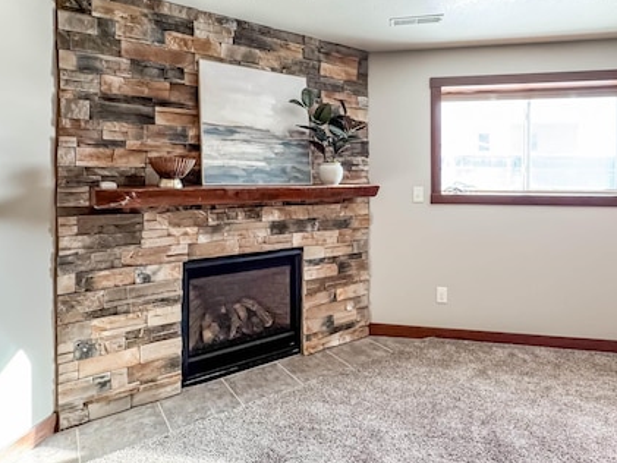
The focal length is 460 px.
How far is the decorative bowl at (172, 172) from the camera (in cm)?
250.6
